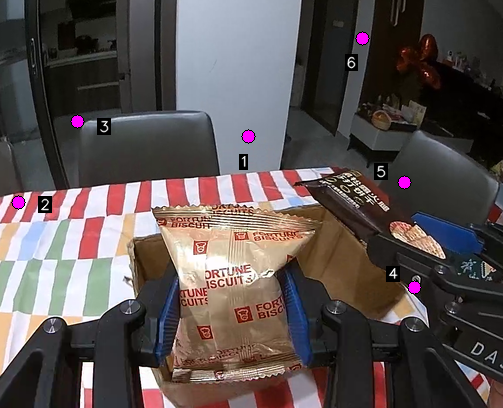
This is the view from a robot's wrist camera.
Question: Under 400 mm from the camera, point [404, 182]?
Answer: No.

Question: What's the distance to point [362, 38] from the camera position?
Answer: About 2050 mm.

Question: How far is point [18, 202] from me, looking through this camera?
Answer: The camera is 456 mm from point [18, 202].

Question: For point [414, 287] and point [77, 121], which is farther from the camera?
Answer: Point [77, 121], by depth.

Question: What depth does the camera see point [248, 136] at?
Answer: Depth: 1433 mm.

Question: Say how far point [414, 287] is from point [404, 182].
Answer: About 792 mm, straight-line.

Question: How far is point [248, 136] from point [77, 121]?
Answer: My estimate is 2460 mm.

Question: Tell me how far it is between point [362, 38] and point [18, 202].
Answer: Looks like 2762 mm.

